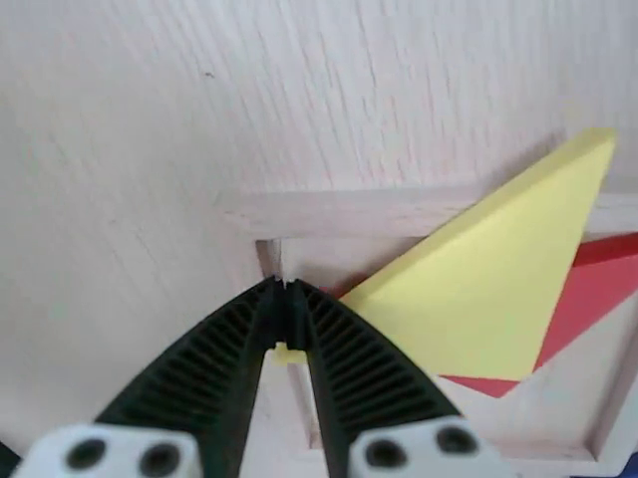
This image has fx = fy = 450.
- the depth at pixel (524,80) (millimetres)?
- Approximately 97 mm.
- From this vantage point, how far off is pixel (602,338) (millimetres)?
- Approximately 135 mm.
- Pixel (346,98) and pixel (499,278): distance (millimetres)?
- Approximately 58 mm.
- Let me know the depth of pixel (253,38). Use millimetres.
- Approximately 97 mm.
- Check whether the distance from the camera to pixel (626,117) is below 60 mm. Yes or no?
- No.
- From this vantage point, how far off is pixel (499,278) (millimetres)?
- Approximately 113 mm.
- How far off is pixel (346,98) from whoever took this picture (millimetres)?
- Approximately 102 mm.
